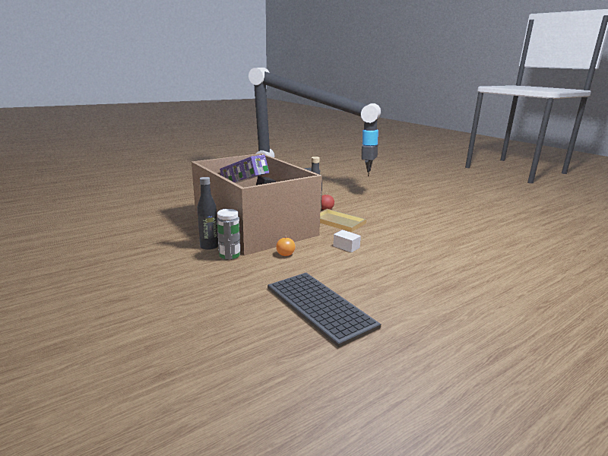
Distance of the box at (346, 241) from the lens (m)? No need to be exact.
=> Around 1.4 meters
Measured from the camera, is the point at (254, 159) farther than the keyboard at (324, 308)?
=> Yes
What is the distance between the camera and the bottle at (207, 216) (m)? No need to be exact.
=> Around 1.3 meters
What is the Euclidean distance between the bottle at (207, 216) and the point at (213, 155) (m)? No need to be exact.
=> Around 1.4 meters
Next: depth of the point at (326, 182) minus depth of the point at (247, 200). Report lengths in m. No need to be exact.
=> Around 0.9 meters
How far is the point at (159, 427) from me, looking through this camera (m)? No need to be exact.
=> Around 0.7 meters
